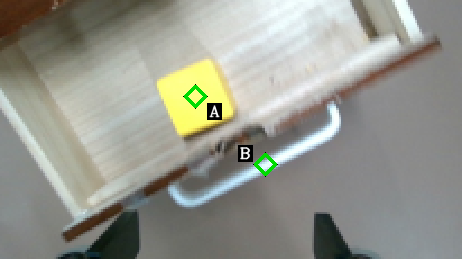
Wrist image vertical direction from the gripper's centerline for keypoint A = up
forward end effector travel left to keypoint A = 8.3 centimetres
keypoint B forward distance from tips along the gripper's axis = 10.1 centimetres
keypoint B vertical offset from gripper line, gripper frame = 0.1 centimetres up
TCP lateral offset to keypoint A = 3.1 centimetres to the left
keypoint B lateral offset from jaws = 2.6 centimetres to the right
